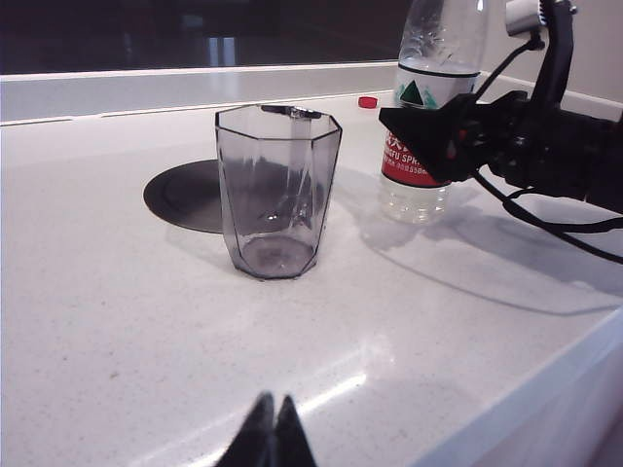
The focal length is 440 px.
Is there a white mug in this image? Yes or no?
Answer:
No
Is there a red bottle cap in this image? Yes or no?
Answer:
Yes
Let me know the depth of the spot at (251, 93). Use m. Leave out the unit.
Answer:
0.734
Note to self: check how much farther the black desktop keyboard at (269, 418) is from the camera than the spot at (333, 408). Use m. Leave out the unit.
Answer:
Not in this picture
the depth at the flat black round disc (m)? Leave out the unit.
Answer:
0.406
